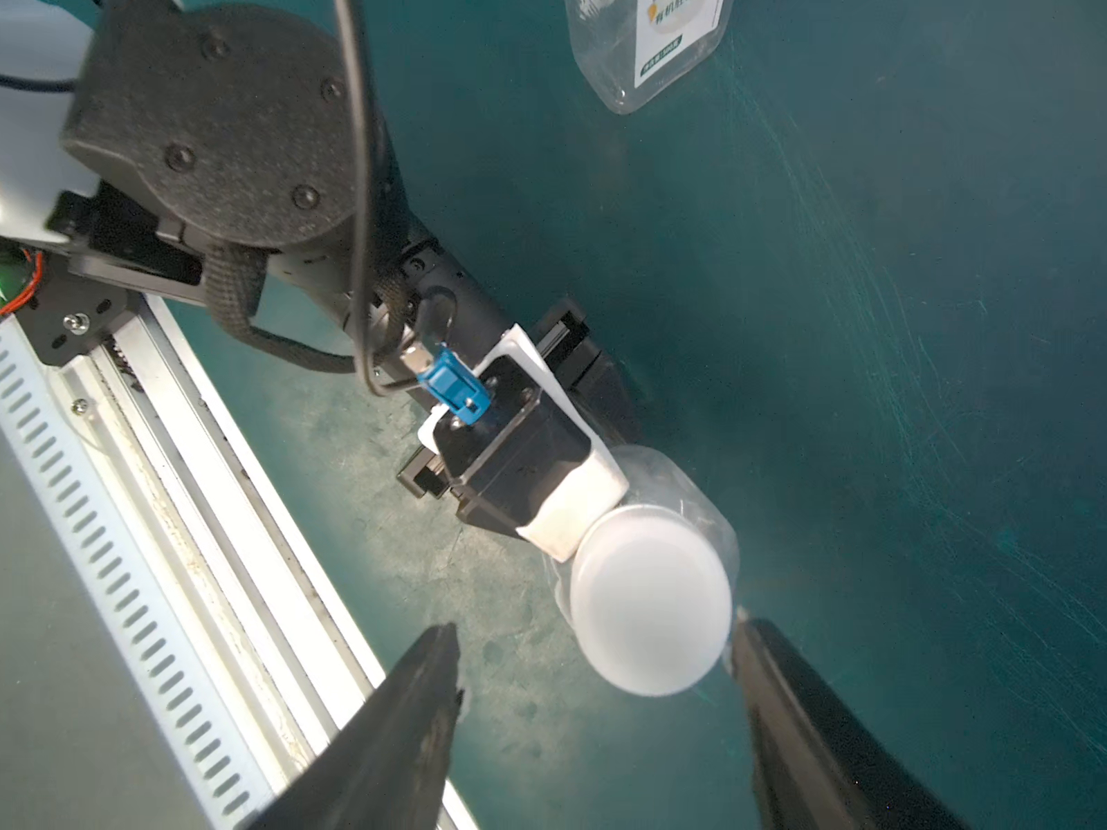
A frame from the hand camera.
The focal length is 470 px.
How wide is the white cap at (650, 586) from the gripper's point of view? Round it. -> about 4 centimetres
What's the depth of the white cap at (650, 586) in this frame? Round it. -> about 12 centimetres
